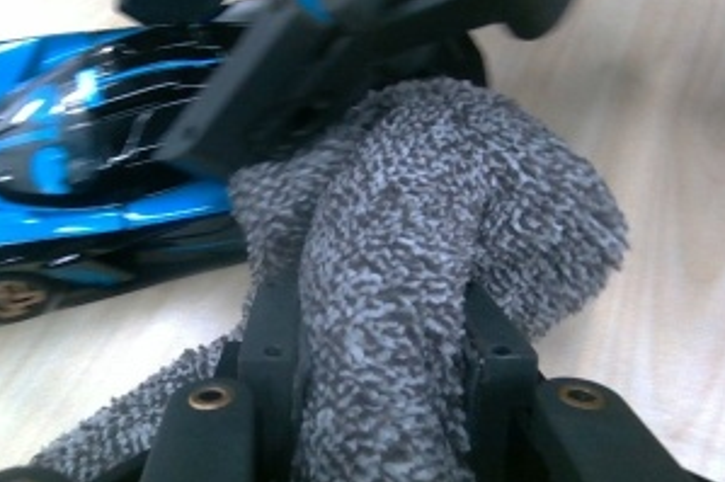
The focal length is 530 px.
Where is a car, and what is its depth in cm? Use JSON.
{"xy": [18, 214], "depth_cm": 11.0}
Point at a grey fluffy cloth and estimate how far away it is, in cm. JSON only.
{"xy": [437, 197], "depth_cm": 8.2}
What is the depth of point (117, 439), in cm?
8.0
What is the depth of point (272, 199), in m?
0.091
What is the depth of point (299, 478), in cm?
6.7
